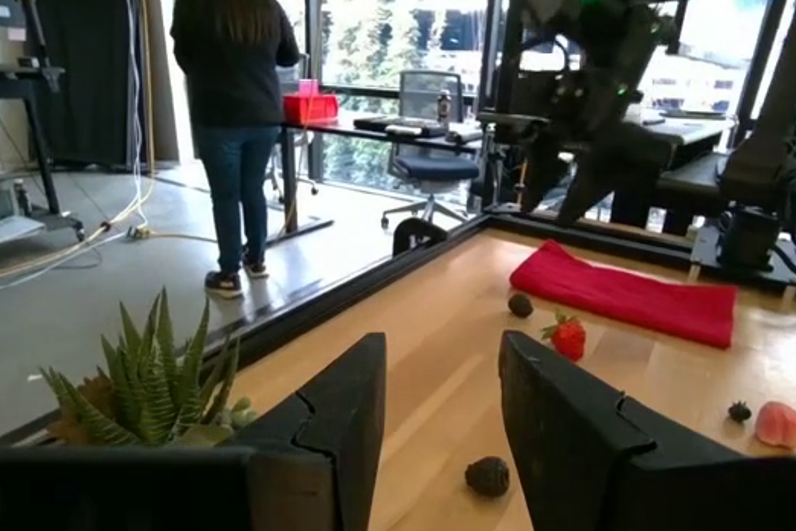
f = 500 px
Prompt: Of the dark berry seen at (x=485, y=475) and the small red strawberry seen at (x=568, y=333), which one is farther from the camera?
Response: The small red strawberry

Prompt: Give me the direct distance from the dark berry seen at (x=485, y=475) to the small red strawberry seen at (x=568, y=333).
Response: 19.8 cm

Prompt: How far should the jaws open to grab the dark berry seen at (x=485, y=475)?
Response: 2.7 cm

